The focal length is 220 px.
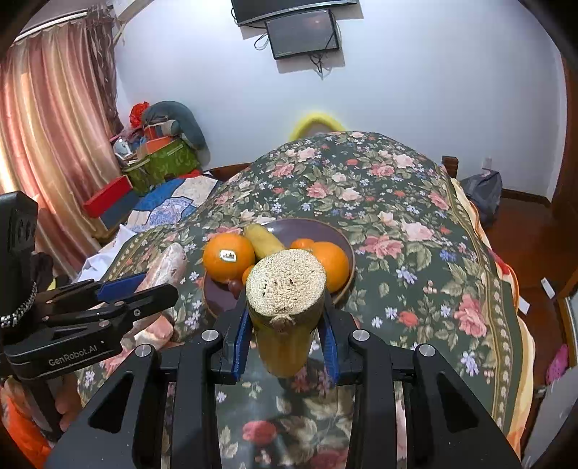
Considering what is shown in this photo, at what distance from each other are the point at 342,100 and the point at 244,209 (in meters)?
1.147

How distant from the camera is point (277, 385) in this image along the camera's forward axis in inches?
6.77

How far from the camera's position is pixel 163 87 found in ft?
4.331

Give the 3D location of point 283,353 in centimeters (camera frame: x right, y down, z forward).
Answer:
(0.0, 5.8, 10.3)

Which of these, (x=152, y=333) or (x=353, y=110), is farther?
(x=353, y=110)

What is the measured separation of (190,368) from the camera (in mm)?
59

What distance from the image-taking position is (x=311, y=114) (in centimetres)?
126.3

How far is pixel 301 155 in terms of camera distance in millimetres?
570

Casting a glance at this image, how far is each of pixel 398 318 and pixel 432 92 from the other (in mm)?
1427

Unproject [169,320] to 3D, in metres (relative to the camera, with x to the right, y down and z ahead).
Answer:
(-0.148, 0.106, 0.253)

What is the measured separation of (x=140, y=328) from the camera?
0.145 metres

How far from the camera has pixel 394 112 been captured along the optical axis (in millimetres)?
1084

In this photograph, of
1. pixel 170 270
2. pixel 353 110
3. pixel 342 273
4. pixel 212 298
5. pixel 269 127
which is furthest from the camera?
pixel 269 127

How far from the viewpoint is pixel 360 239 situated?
30.6cm

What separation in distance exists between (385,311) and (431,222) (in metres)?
0.203

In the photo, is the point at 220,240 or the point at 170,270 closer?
the point at 170,270

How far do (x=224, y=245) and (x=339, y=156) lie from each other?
0.406m

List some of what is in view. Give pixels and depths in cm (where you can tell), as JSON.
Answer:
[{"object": "dark bag", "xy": [482, 191]}, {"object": "floral cloth", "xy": [397, 224], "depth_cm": 32.1}]
